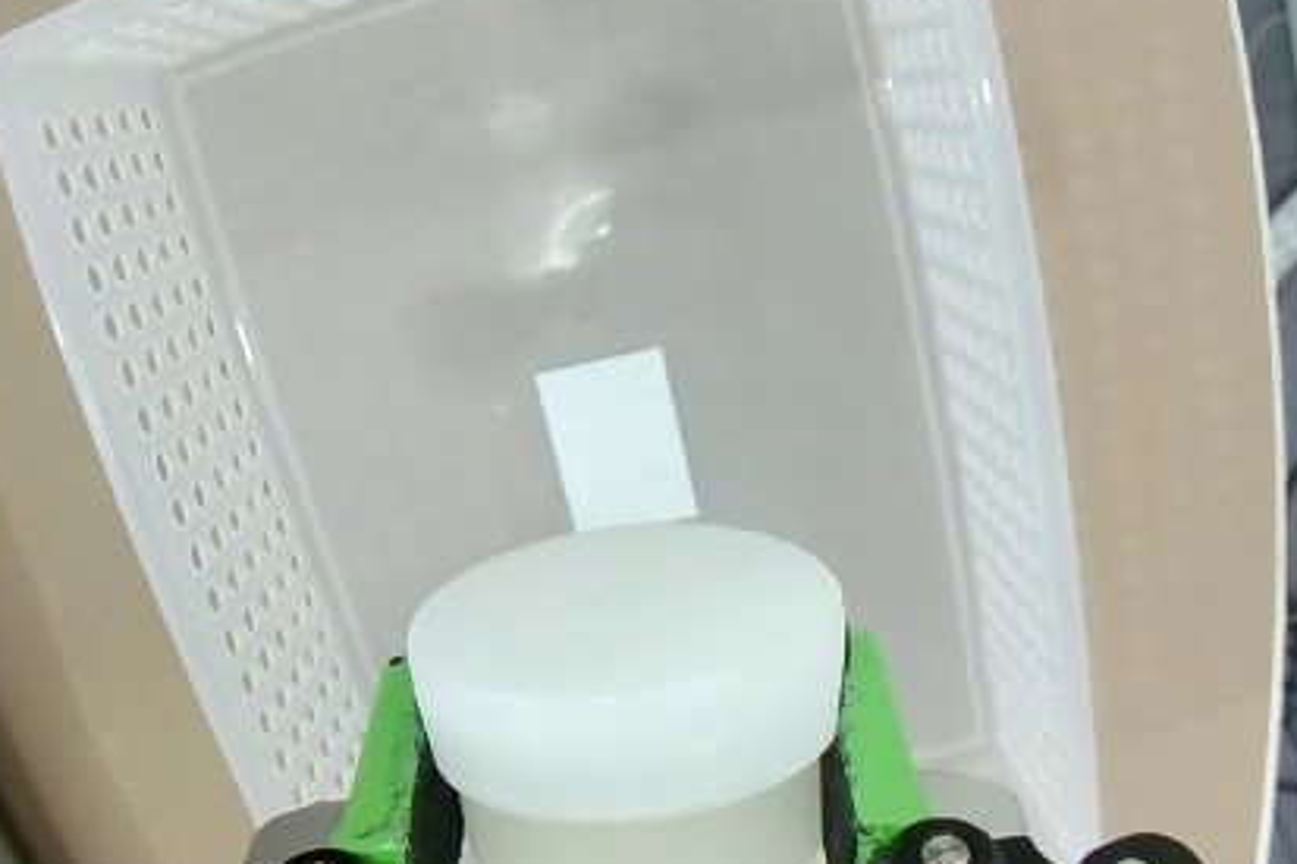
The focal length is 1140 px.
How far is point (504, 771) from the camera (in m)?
0.123
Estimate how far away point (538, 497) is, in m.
0.328
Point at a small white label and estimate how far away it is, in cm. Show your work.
Location: (610, 416)
Edge pixels: (558, 457), (678, 430)
Apparent span = √((678 − 558)² + (457 − 430)²) = 123 px
Physical span ≈ 3.5 cm
Depth = focal length × physical span ÷ apparent span = 1140 × 3.5 ÷ 123 = 32.4 cm
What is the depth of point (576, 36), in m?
0.287
